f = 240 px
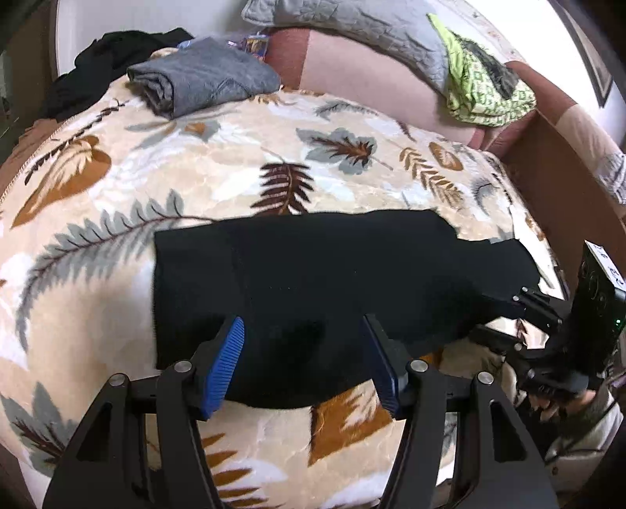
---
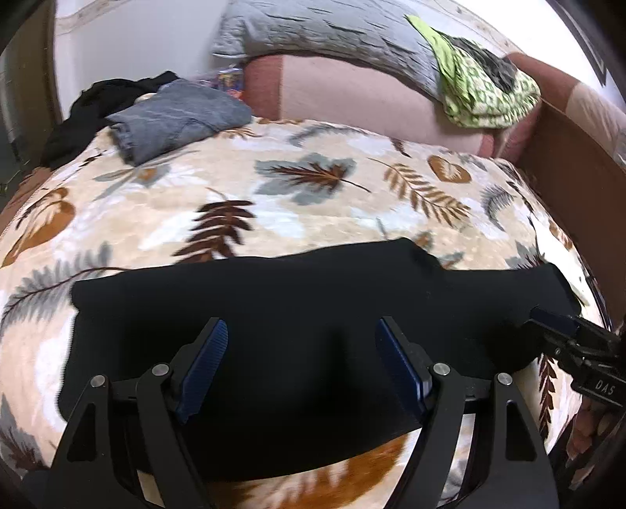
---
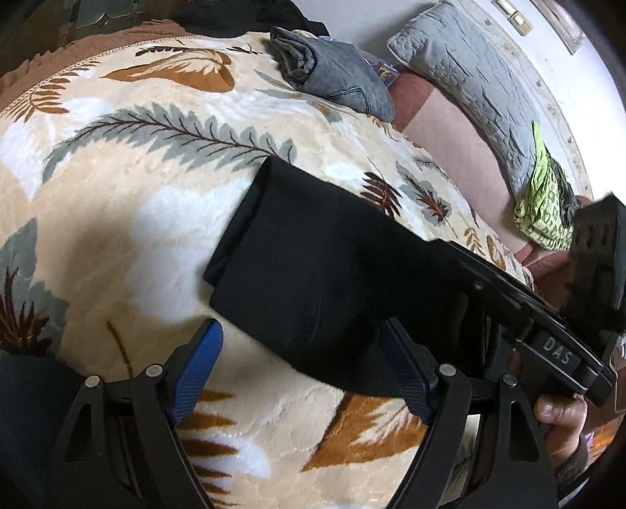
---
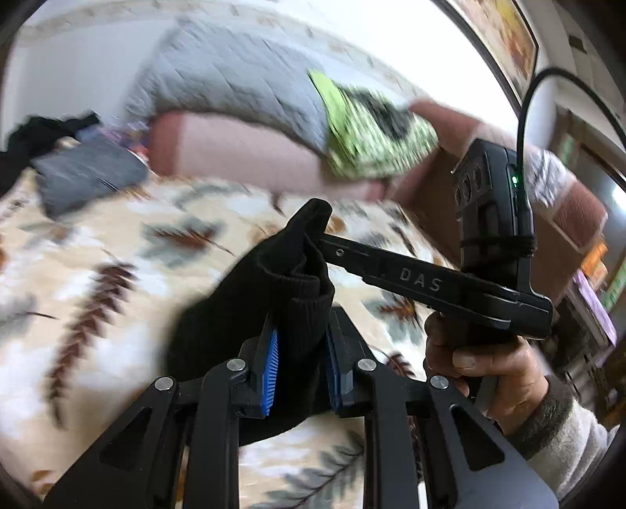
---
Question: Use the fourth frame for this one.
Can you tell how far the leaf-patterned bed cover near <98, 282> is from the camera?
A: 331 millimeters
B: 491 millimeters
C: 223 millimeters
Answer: C

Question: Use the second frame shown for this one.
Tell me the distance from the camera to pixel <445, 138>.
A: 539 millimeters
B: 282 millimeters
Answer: A

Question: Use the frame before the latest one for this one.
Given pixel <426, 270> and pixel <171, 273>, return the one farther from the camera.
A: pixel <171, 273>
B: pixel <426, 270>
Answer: B

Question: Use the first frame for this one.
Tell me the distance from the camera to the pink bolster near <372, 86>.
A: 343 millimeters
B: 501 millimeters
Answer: B

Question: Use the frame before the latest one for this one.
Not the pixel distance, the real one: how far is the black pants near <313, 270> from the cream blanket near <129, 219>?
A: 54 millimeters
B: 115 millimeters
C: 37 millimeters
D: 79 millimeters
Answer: B

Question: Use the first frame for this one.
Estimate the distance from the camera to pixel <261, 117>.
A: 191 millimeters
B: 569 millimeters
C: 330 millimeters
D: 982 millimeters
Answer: C

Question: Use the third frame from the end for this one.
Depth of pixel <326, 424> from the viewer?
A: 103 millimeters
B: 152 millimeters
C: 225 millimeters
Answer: A

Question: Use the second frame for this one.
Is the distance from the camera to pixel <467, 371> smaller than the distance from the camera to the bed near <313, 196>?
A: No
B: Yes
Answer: B

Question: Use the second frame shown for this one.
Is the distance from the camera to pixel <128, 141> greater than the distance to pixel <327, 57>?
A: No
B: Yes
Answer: A

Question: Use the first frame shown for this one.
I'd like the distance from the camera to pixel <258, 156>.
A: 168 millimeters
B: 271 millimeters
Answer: B

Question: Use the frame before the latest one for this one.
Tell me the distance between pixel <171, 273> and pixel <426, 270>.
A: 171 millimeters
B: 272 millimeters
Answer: A

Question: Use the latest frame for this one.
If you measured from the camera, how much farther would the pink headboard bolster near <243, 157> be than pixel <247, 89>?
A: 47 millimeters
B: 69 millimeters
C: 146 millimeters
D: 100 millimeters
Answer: D

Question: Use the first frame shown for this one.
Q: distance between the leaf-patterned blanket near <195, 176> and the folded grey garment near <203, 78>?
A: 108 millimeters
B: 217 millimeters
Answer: B

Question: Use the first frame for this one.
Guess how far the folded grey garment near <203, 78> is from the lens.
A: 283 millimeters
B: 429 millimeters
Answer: A

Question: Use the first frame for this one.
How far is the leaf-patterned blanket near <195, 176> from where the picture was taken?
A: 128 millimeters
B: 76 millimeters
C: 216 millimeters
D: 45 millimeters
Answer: C

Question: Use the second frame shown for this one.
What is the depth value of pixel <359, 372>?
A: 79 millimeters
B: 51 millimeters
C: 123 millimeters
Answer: C

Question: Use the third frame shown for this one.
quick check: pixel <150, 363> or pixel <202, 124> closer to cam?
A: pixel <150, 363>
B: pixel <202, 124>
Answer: A

